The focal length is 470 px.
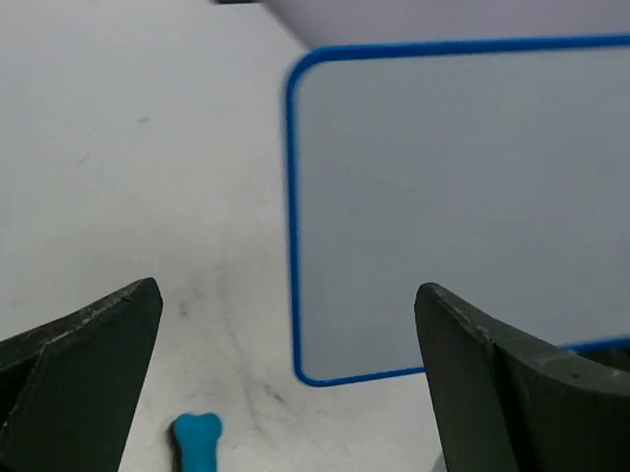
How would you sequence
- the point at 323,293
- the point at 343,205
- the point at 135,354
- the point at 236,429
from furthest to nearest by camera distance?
the point at 236,429, the point at 323,293, the point at 343,205, the point at 135,354

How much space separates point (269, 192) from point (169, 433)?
0.298 meters

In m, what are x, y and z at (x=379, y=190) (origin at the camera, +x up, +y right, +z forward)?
(0.023, 0.032, 0.232)

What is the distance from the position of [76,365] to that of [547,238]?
0.832ft

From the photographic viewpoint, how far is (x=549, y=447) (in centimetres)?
7.0

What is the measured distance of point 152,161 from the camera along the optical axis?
493 mm

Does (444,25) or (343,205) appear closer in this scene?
(343,205)

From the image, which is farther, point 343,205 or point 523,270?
point 523,270

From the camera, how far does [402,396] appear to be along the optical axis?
49.4 centimetres

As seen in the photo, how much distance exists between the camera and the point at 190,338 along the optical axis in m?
0.405

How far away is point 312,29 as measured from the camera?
84.6 centimetres

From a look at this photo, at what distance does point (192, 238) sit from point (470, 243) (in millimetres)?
293

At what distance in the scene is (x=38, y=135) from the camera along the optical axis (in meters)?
0.437

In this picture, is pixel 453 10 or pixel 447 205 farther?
pixel 453 10

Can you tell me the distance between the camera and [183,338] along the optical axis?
402 millimetres

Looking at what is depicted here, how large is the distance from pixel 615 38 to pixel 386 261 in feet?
0.491

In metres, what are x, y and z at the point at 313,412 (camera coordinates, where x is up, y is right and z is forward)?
(-0.163, -0.001, 0.428)

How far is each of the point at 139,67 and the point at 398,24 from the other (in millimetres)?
426

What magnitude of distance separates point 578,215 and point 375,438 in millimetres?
290

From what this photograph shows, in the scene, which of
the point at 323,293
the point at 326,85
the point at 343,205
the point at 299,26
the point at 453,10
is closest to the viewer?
the point at 326,85

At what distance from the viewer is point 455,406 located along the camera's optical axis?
0.113 meters

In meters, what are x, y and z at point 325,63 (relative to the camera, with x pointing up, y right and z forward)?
(0.074, 0.005, 0.200)

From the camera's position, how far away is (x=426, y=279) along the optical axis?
268 millimetres
